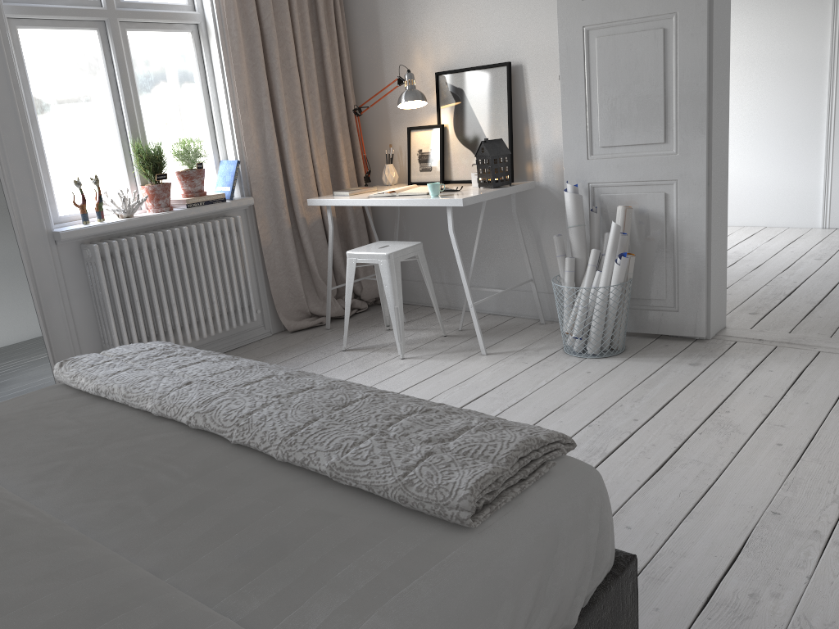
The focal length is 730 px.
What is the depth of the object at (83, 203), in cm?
341.2
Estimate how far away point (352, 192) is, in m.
4.127
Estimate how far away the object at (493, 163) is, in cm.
371.0
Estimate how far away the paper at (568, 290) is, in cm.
351.4
